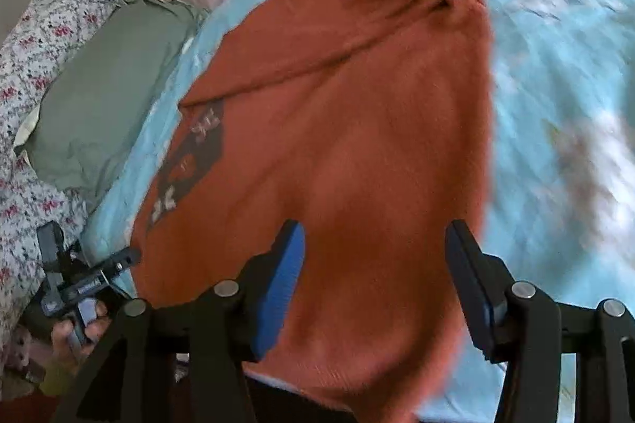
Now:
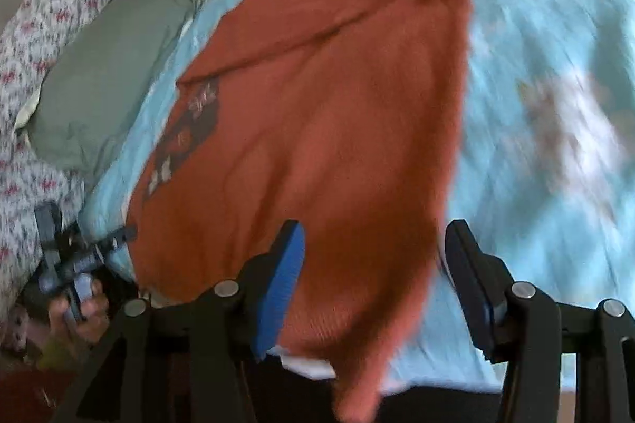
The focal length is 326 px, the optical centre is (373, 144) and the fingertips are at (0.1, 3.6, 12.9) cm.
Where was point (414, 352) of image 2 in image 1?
[440, 402]
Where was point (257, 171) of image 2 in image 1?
[266, 206]
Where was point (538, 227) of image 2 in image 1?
[571, 287]
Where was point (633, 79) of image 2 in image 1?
out of view
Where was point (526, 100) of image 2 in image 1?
[556, 145]
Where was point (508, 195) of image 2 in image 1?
[539, 249]
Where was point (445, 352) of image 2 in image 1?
[471, 402]
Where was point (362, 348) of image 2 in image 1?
[387, 400]
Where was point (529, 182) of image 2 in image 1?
[561, 234]
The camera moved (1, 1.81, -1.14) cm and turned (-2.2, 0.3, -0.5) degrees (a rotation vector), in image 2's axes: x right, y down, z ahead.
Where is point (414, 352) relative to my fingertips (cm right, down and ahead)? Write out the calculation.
Match in image 1: (440, 402)
Lens distortion: too large to triangulate
Depth by eye ≈ 12.3 cm
Right of the camera ≈ 1.9 cm
Down from the camera ≈ 9.2 cm
From the fingertips = (right, down, depth) - fingertips = (1.9, 9.2, 12.3) - (0.1, 3.6, 12.9) = (1.8, 5.6, -0.6) cm
Is that point where the fingertips would close? no
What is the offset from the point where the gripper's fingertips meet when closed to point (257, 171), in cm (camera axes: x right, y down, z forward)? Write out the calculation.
Match in image 1: (266, 206)
Lens distortion: too large to triangulate
Depth by eye ≈ 24.0 cm
Right of the camera ≈ -8.9 cm
Down from the camera ≈ 2.0 cm
From the fingertips = (right, down, depth) - fingertips = (-8.9, 2.0, 24.0) - (0.1, 3.6, 12.9) = (-9.0, -1.6, 11.1) cm
Is that point where the fingertips would close? no
